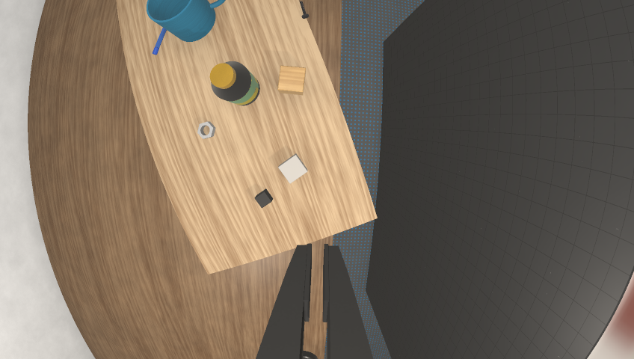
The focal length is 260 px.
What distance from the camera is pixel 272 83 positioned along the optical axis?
389 mm

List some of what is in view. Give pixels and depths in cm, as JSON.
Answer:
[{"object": "bottle", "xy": [234, 83], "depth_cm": 28.9}, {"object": "pencil", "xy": [159, 41], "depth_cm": 35.1}, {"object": "nut", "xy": [202, 132], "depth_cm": 39.0}, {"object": "cube", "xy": [291, 80], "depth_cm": 35.5}, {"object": "mug", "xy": [187, 20], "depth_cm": 29.1}, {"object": "block", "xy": [292, 168], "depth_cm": 39.5}]

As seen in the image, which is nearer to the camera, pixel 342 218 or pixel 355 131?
pixel 342 218

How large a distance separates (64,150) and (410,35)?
1186 millimetres

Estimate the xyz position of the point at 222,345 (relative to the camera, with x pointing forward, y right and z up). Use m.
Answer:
(0.490, -0.224, -0.394)

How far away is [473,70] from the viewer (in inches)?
20.22

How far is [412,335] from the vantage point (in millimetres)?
782

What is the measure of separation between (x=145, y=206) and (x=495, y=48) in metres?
0.801

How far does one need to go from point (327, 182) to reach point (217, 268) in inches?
10.48

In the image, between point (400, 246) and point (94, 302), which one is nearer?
point (94, 302)

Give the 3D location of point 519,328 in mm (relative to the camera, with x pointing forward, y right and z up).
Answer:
(322, 386, -285)

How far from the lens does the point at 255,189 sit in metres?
0.422

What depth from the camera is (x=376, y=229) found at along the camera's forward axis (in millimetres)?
1362

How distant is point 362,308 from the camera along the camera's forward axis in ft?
5.038

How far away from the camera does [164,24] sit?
0.274m

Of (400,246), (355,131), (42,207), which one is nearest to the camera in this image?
(42,207)

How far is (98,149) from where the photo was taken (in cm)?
38.9

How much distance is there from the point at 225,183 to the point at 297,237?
15.7 cm
